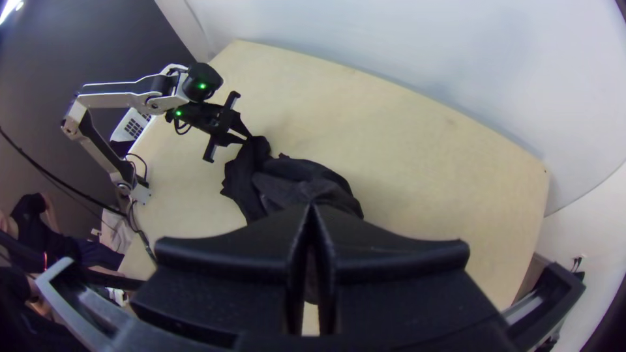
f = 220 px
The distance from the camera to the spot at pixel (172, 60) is 141 centimeters.
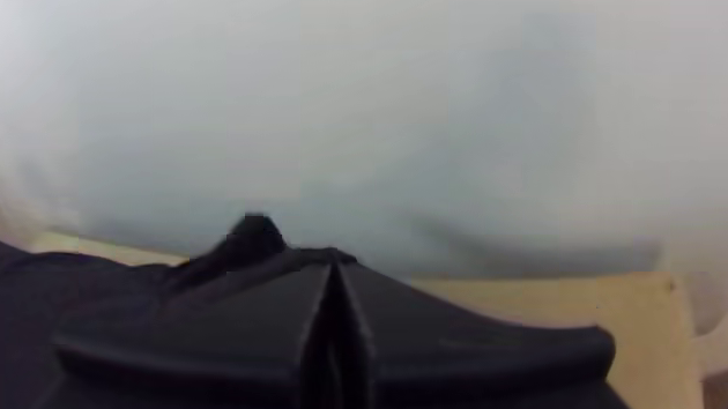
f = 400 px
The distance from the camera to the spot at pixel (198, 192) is 50 centimeters.
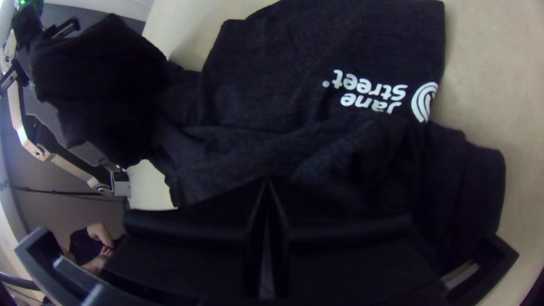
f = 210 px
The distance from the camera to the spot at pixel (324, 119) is 10 centimeters.
